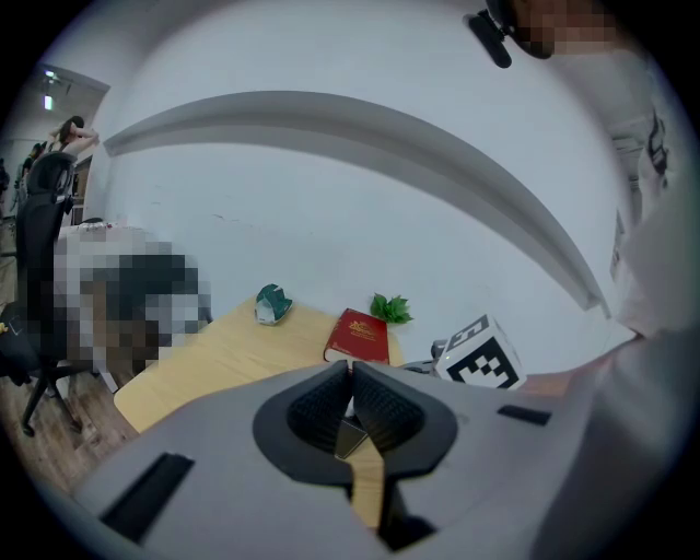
how far away is the spot at pixel column 347, row 264 from the camera in this shot
(Unit: inches)
Answer:
25.3 inches
what depth is the spot at pixel column 357, row 356 at
(Unit: inches)
Answer:
16.4 inches
Estimate depth: the spot at pixel column 487, row 286. (Unit: inches)
Answer:
25.0 inches
How much farther off is the spot at pixel column 357, row 291 than the spot at pixel column 311, row 397 (inches)?
Answer:
23.8 inches
If you measured from the camera, would the spot at pixel column 278, row 246 or the spot at pixel column 446, row 365 be closer?
Answer:
the spot at pixel column 446, row 365
Can you estimate how far the spot at pixel column 347, row 264 is from the spot at pixel column 278, row 246 (inches)?
Answer:
11.6 inches
how far between the spot at pixel column 357, row 356 and the spot at pixel column 311, row 397
(Unit: inches)
Answer:
15.1 inches
